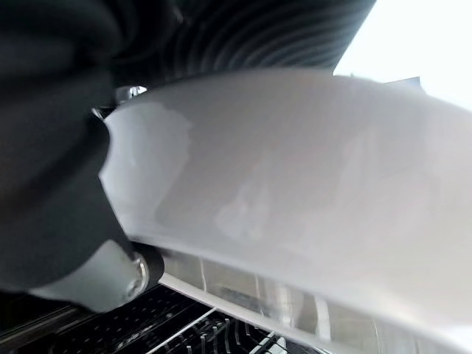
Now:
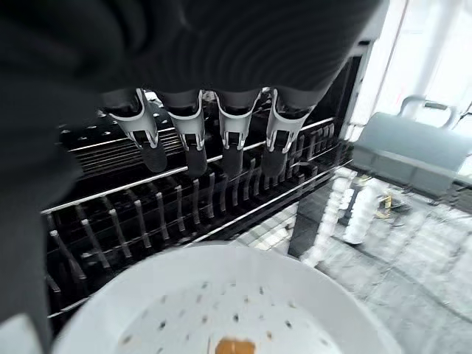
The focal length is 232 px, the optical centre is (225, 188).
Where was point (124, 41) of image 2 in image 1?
on the gripper
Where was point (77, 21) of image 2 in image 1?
on the gripper
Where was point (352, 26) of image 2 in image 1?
on the gripper
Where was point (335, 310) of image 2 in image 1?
out of view
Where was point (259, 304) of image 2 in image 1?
out of view
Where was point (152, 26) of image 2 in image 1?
on the gripper
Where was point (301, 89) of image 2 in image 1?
on the gripper
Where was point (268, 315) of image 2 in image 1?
out of view
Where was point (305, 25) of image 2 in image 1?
on the gripper
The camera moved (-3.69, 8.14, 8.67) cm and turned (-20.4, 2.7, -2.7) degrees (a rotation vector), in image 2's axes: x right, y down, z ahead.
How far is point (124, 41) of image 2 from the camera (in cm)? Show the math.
In image 1: it moves with the camera, so can't triangulate
Depth ≈ 5.0 cm
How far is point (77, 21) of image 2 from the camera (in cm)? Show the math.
In image 1: it moves with the camera, so can't triangulate
Depth ≈ 4.6 cm
